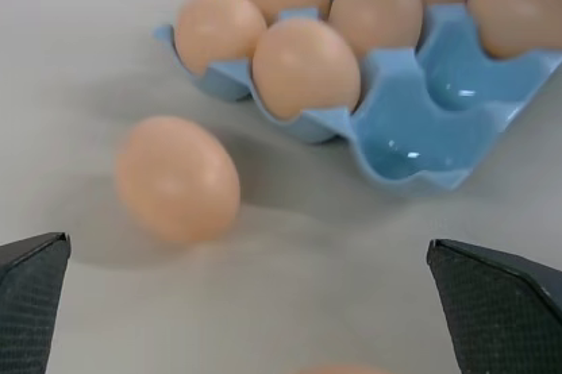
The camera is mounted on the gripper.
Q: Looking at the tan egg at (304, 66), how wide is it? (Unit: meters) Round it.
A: 0.04 m
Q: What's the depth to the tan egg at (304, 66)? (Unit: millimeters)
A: 198 mm
